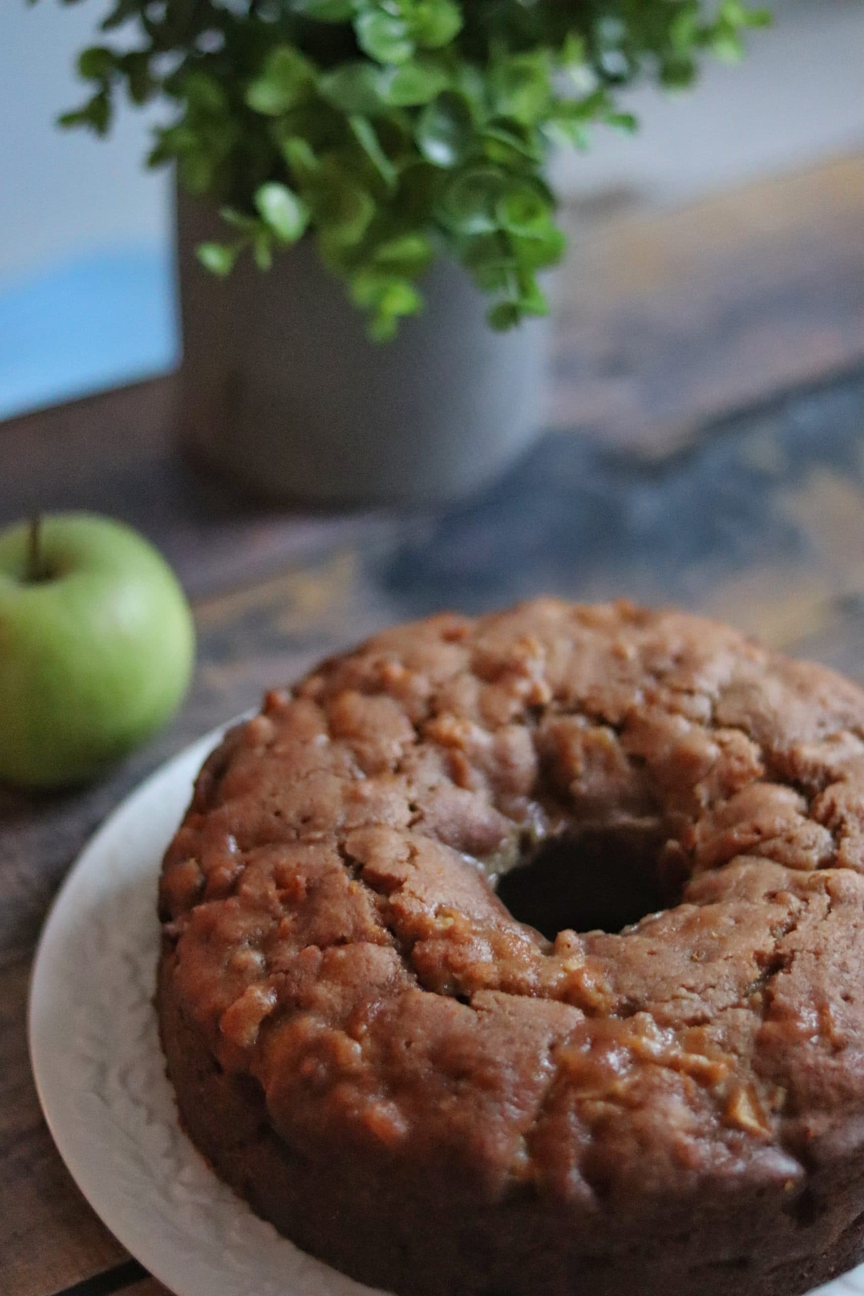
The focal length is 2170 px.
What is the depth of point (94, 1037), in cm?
58.3
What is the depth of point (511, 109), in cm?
67.5
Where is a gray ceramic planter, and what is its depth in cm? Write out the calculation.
Location: (346, 385)
Endpoints: (186, 346), (538, 427)
Size in pixels = √((538 − 186)² + (427 − 346)²) = 361 px
Physical size ≈ 13.0 cm
Distance = focal length × physical size ÷ size in pixels = 2170 × 13.0 ÷ 361 = 78.1 cm
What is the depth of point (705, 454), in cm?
83.7
